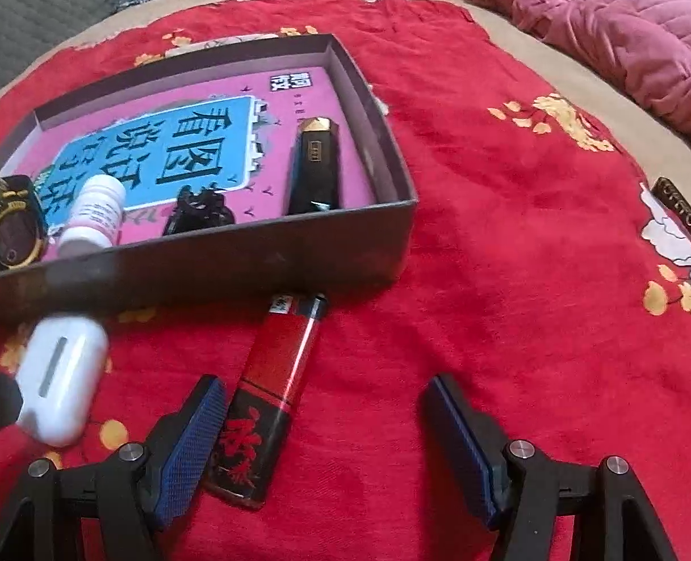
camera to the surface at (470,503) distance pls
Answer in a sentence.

From where the picture was taken, the surface at (470,503) is about 7 cm away.

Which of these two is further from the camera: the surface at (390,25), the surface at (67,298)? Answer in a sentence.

Ranking the surface at (390,25) and the surface at (67,298) by depth, the farther comes out as the surface at (390,25).

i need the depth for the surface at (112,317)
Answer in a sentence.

Along the camera's viewing axis, the surface at (112,317) is 13 cm out.

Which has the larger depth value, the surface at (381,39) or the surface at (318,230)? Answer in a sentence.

Given the surface at (381,39) and the surface at (318,230), the farther one from the lens is the surface at (381,39).

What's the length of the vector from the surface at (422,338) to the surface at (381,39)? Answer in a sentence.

The surface at (422,338) and the surface at (381,39) sit about 34 cm from each other.

